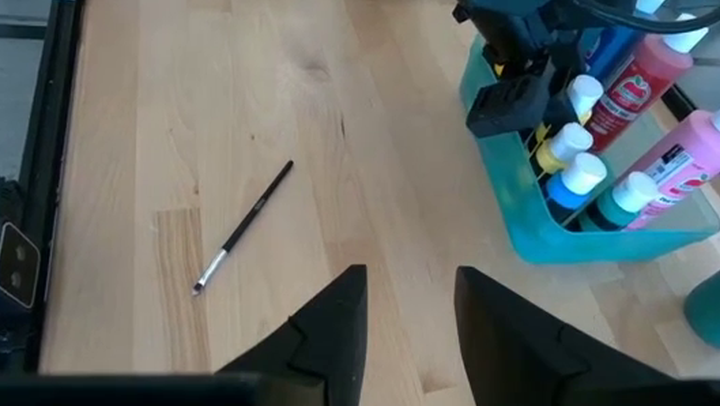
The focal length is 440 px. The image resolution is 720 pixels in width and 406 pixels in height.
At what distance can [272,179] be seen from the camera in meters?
0.388

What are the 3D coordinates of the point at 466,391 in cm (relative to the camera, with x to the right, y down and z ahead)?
(7.8, 13.9, 32.0)

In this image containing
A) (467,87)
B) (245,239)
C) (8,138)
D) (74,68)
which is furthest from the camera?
(8,138)

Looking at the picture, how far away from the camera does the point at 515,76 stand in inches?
12.88

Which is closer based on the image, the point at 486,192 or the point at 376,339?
the point at 376,339

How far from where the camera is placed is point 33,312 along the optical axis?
0.934 ft

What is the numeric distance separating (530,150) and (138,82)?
36.7cm

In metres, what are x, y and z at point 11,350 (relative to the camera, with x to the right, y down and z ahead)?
(-0.210, 0.089, 0.270)

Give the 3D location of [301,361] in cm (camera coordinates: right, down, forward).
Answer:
(-0.8, 2.2, 6.1)

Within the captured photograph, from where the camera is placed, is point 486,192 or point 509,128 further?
point 486,192

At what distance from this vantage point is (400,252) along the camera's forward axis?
0.375 meters

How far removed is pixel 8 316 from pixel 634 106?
1.751 ft

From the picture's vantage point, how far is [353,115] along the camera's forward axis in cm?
45.4

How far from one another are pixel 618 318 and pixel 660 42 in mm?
254

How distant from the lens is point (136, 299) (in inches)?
12.12

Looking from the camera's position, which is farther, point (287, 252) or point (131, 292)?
point (287, 252)

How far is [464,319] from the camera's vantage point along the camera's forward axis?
0.095 m

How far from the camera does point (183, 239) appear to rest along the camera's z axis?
0.340 meters

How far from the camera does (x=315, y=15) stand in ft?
1.753

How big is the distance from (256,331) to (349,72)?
0.981 feet

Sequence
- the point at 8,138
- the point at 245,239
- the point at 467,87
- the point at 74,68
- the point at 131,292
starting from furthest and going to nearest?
the point at 8,138, the point at 467,87, the point at 74,68, the point at 245,239, the point at 131,292

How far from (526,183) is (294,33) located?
30.7cm

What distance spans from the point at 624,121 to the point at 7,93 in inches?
64.71
